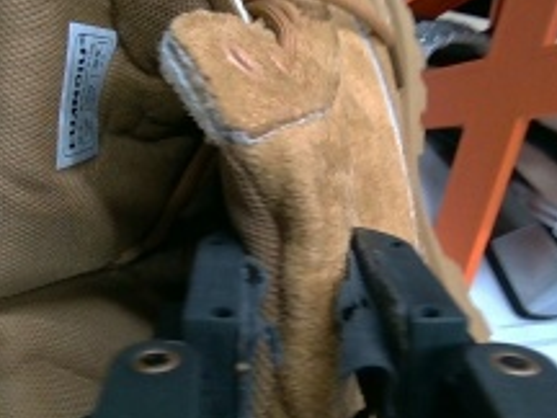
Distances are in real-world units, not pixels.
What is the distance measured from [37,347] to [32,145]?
4.5cm

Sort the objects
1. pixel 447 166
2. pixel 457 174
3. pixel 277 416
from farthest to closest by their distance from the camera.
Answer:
1. pixel 447 166
2. pixel 457 174
3. pixel 277 416

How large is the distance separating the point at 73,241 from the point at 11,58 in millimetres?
38

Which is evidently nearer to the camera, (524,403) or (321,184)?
(524,403)

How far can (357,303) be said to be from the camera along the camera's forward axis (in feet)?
0.303

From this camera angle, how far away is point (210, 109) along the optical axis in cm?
8.6

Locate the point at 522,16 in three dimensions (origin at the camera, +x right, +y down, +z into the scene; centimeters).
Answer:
(11.2, -8.8, 27.0)

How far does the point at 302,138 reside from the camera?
9.4 cm

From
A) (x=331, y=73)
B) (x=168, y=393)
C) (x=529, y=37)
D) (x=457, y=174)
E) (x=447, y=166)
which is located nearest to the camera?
(x=168, y=393)

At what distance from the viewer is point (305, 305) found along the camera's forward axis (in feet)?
0.299

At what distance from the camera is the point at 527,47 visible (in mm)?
267

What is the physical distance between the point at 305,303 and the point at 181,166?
49 millimetres

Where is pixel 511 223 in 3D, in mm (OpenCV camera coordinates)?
(132, 8, 325)

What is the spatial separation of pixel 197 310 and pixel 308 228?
2.5cm

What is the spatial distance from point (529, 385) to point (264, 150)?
4.9cm

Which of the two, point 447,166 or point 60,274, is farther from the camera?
point 447,166

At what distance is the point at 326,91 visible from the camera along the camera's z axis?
0.104 metres

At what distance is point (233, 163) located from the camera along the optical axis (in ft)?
0.295

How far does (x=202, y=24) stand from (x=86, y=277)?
0.215 ft

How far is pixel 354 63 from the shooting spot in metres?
0.125

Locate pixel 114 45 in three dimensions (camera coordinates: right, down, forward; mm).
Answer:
(-29, -29, 100)

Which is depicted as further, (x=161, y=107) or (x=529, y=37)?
(x=529, y=37)

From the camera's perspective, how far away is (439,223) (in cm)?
30.9
